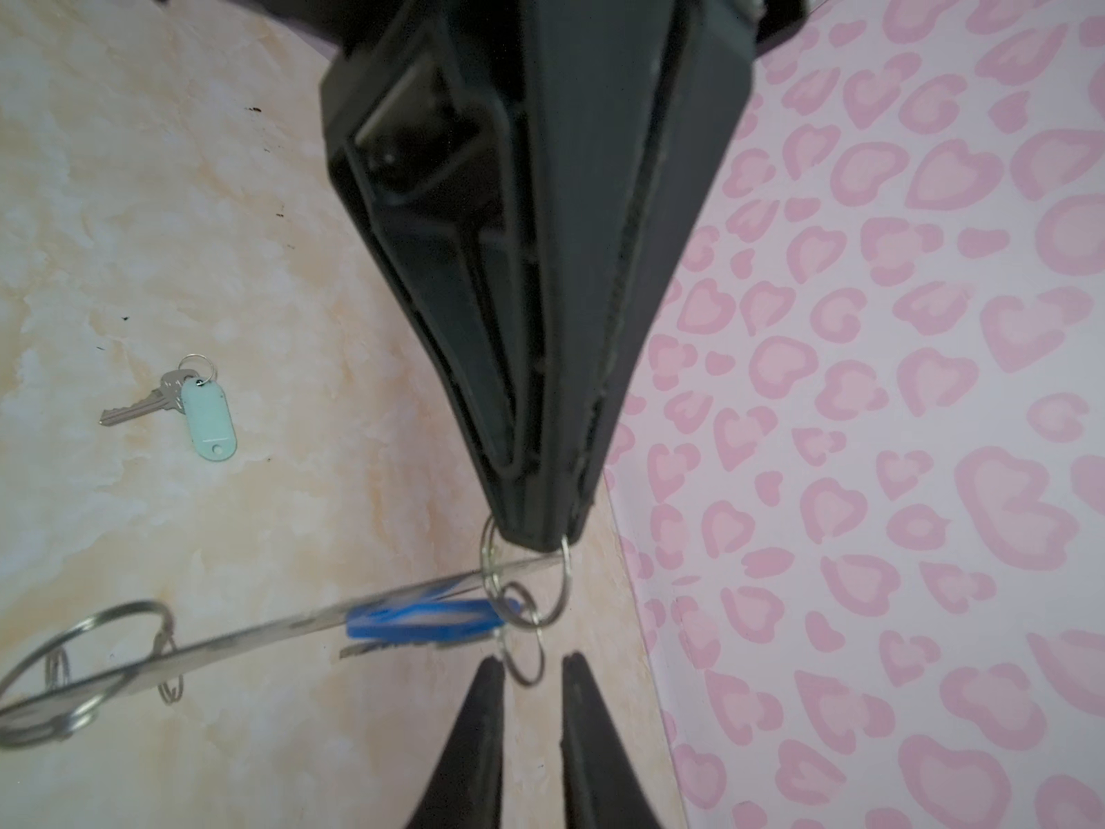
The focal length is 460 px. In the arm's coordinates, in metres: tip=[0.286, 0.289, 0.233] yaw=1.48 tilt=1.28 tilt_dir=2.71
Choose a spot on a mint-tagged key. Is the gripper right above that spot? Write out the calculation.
Mint-tagged key: at (207, 416)
Going straight down, the gripper lands at: (171, 744)
Gap right in the picture: about -0.048 m (measured in the arm's xy plane; from this camera angle, the point appears right of the landing spot)
Gap up in the picture: about 0.149 m
Picture right, in the arm's axes = (cos(yaw), sin(yaw)) = (cos(1.48), sin(1.48)) = (0.091, 0.996)
Picture up, in the arm's axes = (-sin(yaw), cos(yaw)) = (-0.996, 0.091)
Move = gap right * picture right + gap up * picture up = -0.048 * (0.091, 0.996) + 0.149 * (-0.996, 0.091) = (-0.153, -0.034) m
Target = tip + move = (0.286, 0.289) + (-0.153, -0.034) = (0.133, 0.255) m
Distance to move = sqrt((-0.153)^2 + (-0.034)^2) = 0.157 m
Lined up (within 0.02 m)? 0.157 >= 0.02, so no
